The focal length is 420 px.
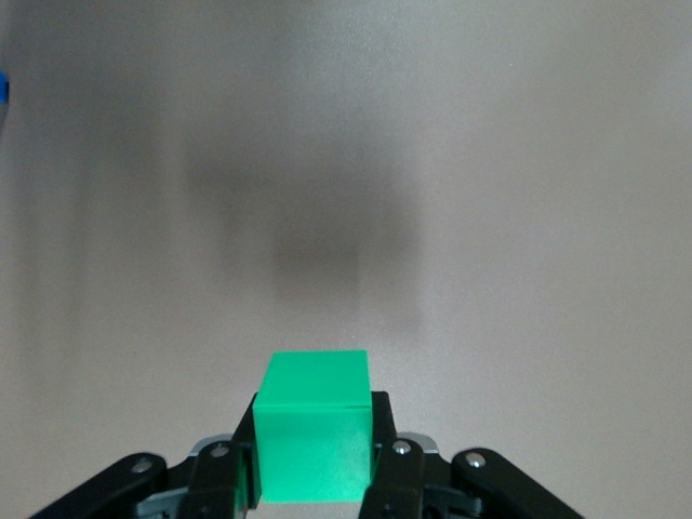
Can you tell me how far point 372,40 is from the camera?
10.22 inches

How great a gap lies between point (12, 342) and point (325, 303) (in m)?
0.198

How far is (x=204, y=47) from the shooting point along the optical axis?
25.9 cm

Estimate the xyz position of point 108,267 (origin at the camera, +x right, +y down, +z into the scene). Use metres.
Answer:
(-0.149, 0.004, 0.259)

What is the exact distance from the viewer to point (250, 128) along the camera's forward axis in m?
0.259

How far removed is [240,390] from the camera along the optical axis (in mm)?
259

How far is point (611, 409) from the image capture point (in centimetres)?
25.9

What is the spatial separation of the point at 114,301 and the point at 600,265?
30.4 cm

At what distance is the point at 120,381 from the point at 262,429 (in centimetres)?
18.1

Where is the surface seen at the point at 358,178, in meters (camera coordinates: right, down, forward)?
(0.006, -0.051, 0.259)

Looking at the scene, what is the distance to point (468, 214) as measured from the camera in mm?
259

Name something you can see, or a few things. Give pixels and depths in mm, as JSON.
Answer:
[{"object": "green cube", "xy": [316, 426], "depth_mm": 122}]

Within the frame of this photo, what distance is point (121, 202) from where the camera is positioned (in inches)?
10.17

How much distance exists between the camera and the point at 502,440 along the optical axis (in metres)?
0.259

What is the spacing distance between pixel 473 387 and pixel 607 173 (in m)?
0.158
